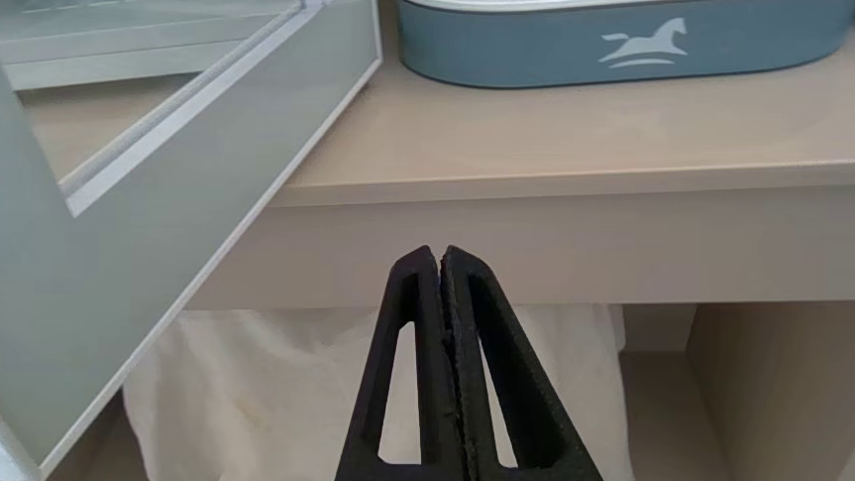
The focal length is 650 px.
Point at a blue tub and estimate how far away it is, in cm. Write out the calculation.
Location: (526, 16)
Endpoints: (399, 16), (854, 16)
Apparent span = 854 - 399 = 455 px
Actual span ≈ 31.4 cm
Depth = focal length × actual span / apparent span = 650 × 31.4 / 455 = 44.9 cm
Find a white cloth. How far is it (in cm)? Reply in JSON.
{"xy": [240, 390], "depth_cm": 65.7}
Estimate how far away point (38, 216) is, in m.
0.194
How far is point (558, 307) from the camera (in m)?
0.576
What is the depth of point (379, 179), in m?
0.376
